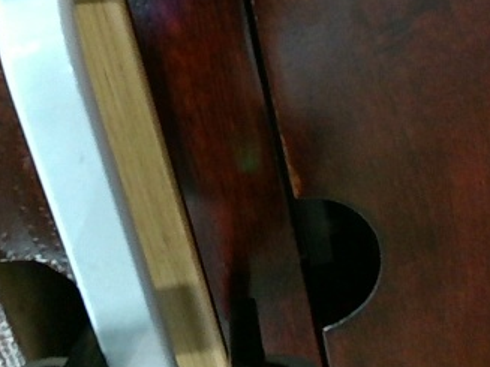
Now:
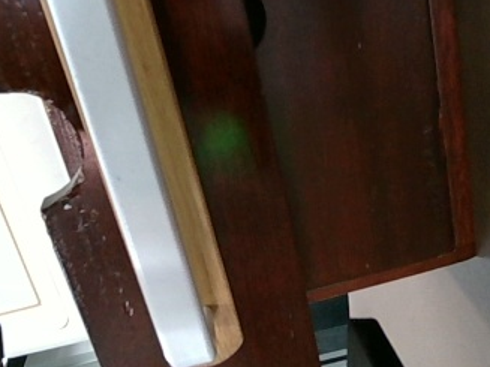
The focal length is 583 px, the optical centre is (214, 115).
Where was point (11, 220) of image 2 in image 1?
out of view
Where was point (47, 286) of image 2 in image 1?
out of view
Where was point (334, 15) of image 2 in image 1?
out of view
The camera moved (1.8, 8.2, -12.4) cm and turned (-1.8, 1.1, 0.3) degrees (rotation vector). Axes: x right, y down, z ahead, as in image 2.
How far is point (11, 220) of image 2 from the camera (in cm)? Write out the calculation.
Match in image 1: out of view, so can't triangulate
Depth ≈ 31.4 cm
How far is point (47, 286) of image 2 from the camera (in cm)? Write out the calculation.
Match in image 1: out of view, so can't triangulate
Depth ≈ 32.9 cm
